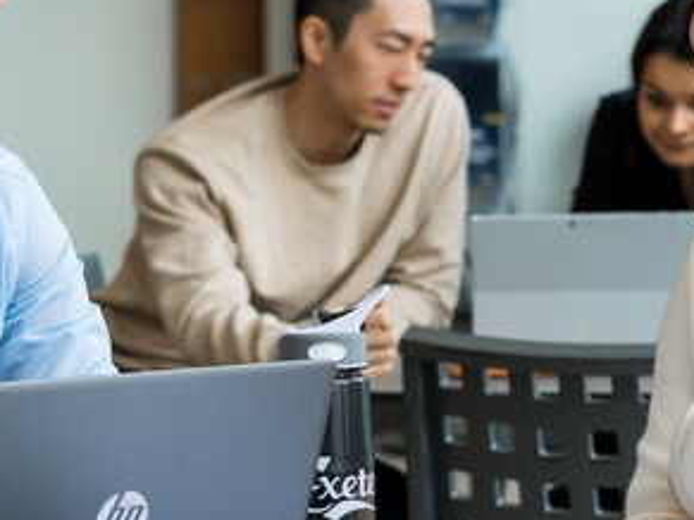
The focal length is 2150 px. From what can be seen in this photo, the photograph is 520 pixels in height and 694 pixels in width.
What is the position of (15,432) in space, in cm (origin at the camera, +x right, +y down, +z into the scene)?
(-21, 11, 138)

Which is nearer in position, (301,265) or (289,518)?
(289,518)

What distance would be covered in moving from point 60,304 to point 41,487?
0.78 metres

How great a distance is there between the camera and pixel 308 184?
360 cm

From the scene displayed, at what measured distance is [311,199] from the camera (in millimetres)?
3594

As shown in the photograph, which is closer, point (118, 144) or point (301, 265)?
point (301, 265)

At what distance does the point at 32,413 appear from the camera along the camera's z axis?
4.52ft

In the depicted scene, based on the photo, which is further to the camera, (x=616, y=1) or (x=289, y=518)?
(x=616, y=1)

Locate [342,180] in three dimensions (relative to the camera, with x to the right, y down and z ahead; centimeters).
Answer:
(-1, -13, 360)

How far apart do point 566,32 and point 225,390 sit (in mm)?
5027

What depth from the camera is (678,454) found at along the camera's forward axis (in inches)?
62.6

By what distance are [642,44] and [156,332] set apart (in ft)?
3.24

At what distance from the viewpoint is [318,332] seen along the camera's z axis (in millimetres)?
1626

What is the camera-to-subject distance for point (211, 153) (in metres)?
3.53

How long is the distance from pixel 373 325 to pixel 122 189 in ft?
18.9

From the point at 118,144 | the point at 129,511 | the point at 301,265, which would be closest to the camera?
the point at 129,511

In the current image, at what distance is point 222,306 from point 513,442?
3.26 ft

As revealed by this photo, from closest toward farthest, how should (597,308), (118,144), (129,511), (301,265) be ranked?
(129,511) < (597,308) < (301,265) < (118,144)

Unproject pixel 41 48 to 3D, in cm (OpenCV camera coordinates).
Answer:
(-120, -83, 843)

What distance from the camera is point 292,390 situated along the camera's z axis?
1.53m

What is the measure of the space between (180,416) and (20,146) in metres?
7.05

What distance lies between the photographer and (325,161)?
3652mm

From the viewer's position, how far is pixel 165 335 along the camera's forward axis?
11.8 ft
